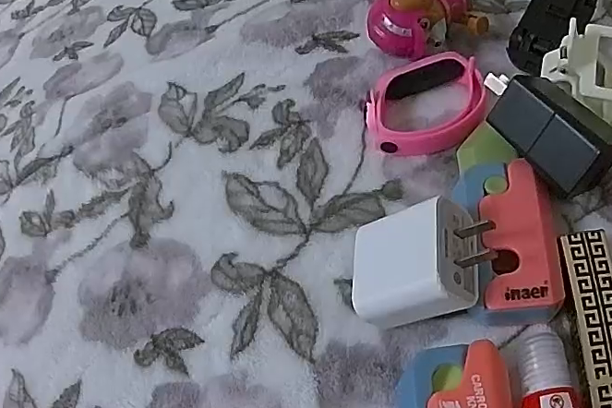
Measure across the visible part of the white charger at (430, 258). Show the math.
Physical size ≈ 5.2 cm
Edges: (353, 276), (482, 247)
Apparent size = √((482 - 353)² + (276 - 247)²) = 132 px
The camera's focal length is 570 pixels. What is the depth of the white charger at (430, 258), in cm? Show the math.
Distance = focal length · physical size / apparent size = 570 · 5.2 / 132 = 22.5 cm
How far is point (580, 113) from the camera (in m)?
0.23
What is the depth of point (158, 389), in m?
0.24
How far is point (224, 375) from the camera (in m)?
0.24
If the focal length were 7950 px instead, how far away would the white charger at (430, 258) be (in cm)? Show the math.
Distance = focal length · physical size / apparent size = 7950 · 5.2 / 132 = 313.2 cm
